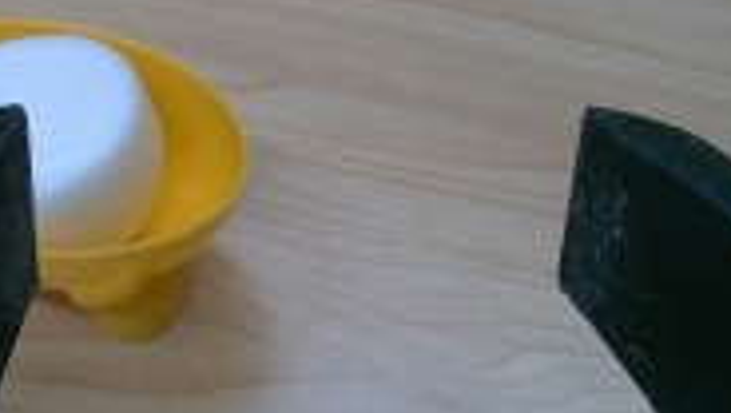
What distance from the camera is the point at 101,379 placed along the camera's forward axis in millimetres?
236

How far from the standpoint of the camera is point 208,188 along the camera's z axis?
0.222 metres

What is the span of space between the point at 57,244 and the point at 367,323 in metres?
0.092

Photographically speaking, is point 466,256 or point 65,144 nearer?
point 65,144

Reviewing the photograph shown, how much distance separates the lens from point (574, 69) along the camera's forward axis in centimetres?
31.3

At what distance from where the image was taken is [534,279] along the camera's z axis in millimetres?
262

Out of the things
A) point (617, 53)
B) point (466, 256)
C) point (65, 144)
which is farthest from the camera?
point (617, 53)

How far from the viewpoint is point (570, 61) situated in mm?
315

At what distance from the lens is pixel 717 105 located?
1.000 feet

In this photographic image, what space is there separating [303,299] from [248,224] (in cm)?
3.2

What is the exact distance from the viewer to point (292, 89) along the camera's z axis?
0.302 meters

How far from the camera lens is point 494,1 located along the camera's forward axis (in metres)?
0.332

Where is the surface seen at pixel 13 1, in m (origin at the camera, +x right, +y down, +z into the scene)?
(-0.141, -0.082, 0.325)

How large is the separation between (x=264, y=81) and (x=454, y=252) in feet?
0.304

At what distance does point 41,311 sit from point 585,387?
153 mm

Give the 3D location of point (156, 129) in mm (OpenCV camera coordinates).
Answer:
(-55, -20, 220)

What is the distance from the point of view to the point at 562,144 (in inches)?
11.50

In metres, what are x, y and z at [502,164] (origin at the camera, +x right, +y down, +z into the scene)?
(0.042, -0.014, 0.286)

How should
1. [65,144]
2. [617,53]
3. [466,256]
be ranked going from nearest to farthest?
[65,144] < [466,256] < [617,53]

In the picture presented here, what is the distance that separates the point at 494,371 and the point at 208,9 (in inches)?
6.79

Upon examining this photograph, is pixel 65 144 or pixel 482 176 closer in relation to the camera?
pixel 65 144
